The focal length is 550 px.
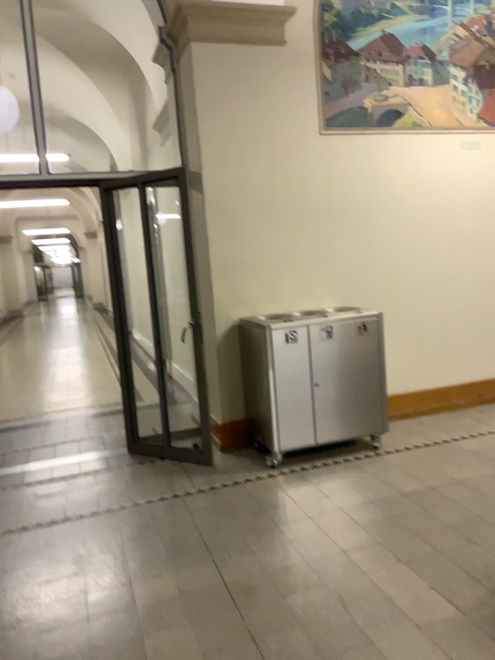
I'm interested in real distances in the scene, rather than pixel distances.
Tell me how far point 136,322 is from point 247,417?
3.77ft

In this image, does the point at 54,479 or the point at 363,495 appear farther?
the point at 54,479

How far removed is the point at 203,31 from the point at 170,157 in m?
1.16

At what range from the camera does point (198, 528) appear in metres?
3.02

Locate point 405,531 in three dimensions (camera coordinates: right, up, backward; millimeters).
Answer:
(807, -1061, -2801)

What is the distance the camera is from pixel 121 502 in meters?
3.43

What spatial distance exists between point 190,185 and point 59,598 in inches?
111

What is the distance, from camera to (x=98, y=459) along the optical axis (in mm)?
4242

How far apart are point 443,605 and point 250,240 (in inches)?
109

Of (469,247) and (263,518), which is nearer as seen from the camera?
(263,518)

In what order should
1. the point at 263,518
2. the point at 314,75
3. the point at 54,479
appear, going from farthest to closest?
1. the point at 314,75
2. the point at 54,479
3. the point at 263,518

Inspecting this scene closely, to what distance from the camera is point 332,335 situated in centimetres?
380

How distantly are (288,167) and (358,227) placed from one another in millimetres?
754

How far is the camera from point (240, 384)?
168 inches

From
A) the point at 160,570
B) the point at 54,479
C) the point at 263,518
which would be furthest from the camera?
the point at 54,479

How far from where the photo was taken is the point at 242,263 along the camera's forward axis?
419 centimetres

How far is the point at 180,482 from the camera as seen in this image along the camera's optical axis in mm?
3697

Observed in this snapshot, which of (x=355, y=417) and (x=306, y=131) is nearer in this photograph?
(x=355, y=417)

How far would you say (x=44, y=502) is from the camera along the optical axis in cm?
352

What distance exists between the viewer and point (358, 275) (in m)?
4.50

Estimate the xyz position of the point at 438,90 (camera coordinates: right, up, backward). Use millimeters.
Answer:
(1590, 1926, -4555)

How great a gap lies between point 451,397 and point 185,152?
306 cm

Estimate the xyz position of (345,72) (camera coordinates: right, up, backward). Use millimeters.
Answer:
(776, 1962, -4305)
